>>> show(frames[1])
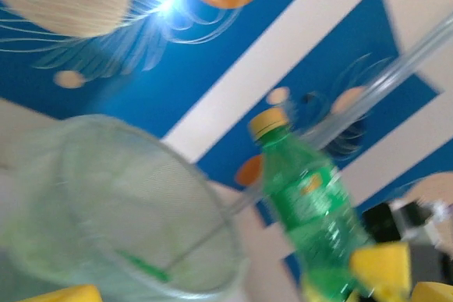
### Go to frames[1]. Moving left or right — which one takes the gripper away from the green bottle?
left

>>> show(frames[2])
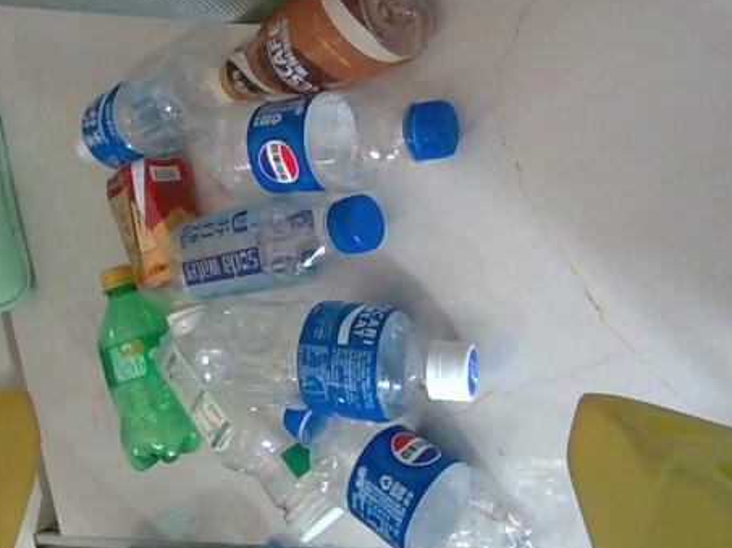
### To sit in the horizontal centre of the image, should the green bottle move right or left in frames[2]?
right

